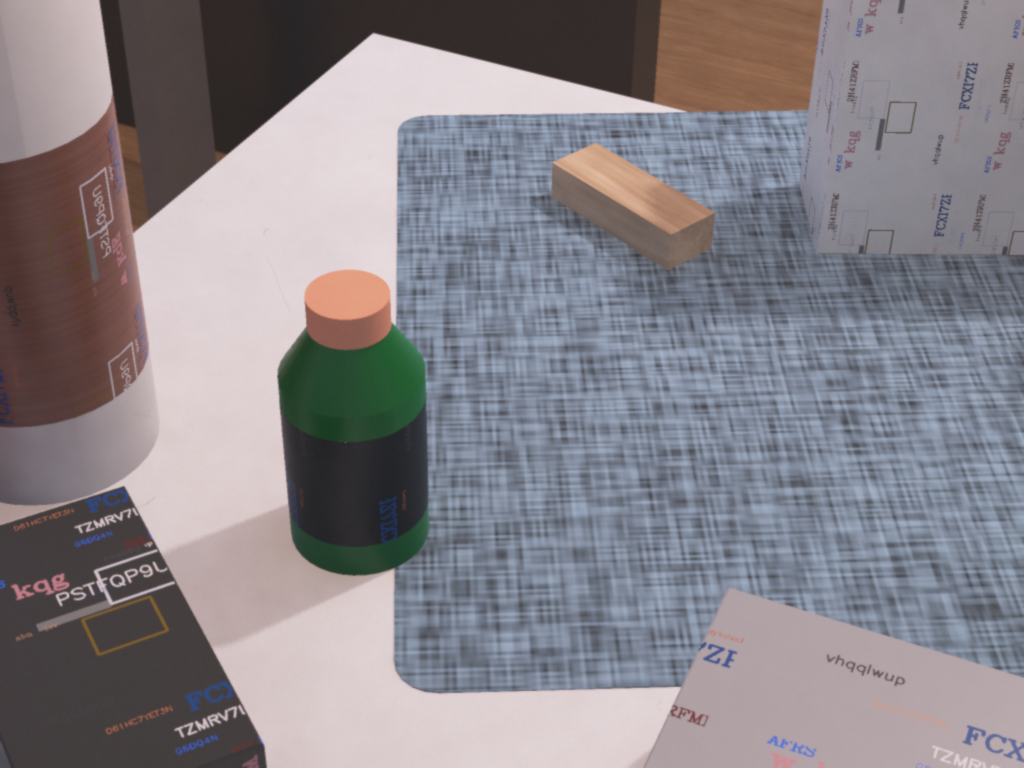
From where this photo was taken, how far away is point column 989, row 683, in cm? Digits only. 54.9
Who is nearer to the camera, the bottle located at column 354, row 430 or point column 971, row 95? bottle located at column 354, row 430
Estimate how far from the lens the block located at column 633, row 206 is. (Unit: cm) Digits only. 82.9
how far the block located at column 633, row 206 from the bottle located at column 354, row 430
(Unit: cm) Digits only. 25.8
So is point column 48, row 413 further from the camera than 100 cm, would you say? no
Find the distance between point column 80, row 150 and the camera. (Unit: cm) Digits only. 61.5
